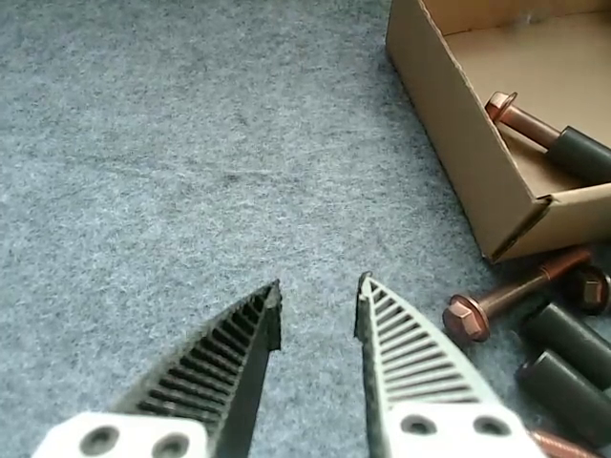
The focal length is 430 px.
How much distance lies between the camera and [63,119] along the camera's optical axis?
23.7cm

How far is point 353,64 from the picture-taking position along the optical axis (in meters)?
0.26

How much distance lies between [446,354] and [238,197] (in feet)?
0.46

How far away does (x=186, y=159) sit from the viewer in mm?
223

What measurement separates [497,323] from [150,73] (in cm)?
22.7

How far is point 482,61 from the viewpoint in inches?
9.90

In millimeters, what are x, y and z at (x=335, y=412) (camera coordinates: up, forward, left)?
(-70, 164, -12)

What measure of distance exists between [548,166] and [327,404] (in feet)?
0.52

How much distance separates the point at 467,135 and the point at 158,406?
16.0 cm

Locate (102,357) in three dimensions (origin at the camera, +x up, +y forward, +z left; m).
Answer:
(-0.052, 0.175, 0.082)

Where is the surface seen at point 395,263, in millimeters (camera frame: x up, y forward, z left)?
(-15, 193, -41)

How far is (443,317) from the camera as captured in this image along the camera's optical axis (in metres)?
0.18

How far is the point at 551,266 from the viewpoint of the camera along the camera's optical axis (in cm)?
18.4

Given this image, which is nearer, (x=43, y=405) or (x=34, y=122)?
(x=43, y=405)

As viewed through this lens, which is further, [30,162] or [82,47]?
[82,47]

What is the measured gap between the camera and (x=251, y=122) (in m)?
0.23

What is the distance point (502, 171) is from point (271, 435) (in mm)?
132

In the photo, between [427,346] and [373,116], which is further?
[373,116]

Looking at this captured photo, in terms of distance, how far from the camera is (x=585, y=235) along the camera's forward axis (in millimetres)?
182

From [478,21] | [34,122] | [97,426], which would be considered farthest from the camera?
[478,21]

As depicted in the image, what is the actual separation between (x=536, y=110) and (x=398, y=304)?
0.18 metres

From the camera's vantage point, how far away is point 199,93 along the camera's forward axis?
24.5cm

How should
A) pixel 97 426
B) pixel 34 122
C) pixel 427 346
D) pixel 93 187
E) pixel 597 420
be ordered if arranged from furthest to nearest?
pixel 34 122 > pixel 93 187 > pixel 597 420 > pixel 427 346 > pixel 97 426
